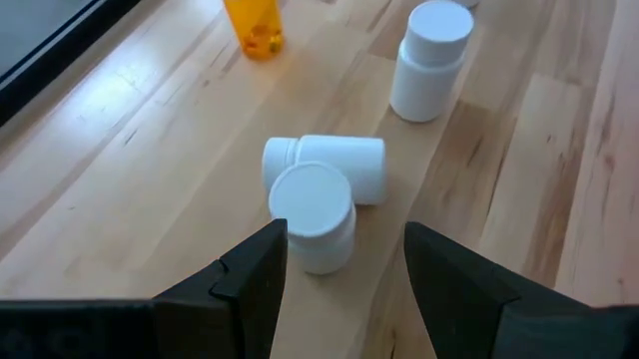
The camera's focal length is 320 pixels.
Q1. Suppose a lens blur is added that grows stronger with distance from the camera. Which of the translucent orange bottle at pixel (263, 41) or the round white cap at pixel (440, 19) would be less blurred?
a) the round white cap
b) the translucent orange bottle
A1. a

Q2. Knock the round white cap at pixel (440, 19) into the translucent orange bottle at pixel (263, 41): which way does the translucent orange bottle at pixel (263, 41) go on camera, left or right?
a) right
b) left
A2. b

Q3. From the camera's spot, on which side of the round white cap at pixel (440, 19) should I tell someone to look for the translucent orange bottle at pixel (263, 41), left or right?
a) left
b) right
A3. a

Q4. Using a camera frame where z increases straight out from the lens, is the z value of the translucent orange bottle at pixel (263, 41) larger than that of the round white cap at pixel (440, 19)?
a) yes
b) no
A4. a

